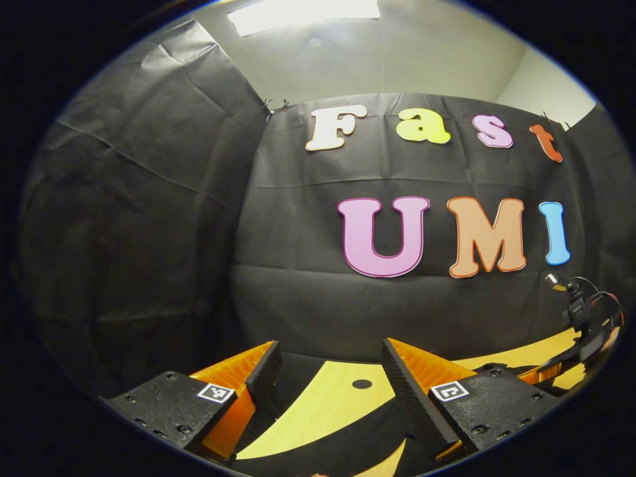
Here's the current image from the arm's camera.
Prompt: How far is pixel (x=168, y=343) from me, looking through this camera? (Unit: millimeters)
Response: 417

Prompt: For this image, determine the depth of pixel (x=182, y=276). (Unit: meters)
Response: 0.527

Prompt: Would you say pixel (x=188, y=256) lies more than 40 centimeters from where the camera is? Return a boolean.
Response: True

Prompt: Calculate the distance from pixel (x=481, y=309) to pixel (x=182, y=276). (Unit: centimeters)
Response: 96.2

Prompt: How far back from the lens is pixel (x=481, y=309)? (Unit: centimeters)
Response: 50.0

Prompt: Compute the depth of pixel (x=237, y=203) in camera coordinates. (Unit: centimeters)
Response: 82.6

